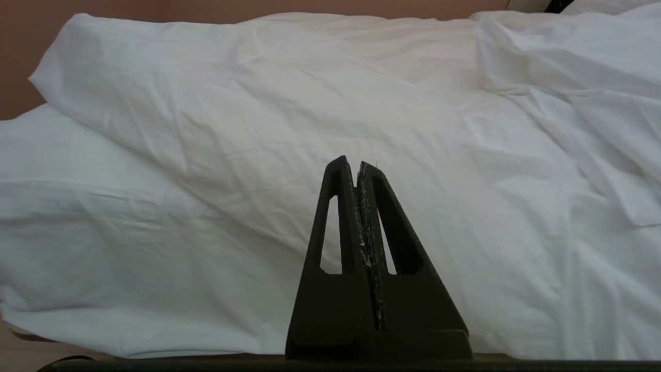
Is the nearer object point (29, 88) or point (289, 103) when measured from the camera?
point (289, 103)

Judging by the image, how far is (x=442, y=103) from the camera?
39.5cm

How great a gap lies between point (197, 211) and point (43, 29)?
161.9cm

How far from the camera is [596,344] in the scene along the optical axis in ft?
1.110

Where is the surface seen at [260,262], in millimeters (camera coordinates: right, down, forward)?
(-95, 96, 439)

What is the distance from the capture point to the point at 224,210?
39.0cm

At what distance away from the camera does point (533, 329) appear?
1.106ft

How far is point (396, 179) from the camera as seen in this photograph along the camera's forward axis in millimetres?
331

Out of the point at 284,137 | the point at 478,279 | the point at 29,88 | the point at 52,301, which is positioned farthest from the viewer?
the point at 29,88

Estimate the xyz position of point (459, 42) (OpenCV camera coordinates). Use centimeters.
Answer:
(38.4, -44.3, 99.6)

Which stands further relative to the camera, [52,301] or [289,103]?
[52,301]

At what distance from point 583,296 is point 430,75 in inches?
17.87

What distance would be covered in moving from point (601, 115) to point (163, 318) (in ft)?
2.110

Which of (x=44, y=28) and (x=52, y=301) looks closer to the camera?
(x=52, y=301)

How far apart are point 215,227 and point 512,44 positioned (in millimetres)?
490

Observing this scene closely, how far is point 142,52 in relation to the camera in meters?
0.537

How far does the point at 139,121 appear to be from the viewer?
0.433 m

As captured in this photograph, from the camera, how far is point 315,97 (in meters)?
0.393

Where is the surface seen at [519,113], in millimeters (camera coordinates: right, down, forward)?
(257, -104, 454)

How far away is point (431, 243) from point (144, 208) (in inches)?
13.68

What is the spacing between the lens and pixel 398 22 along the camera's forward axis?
57.70 inches

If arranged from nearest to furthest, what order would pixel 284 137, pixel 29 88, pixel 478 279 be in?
pixel 478 279, pixel 284 137, pixel 29 88

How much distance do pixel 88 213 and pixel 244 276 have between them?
0.216 meters
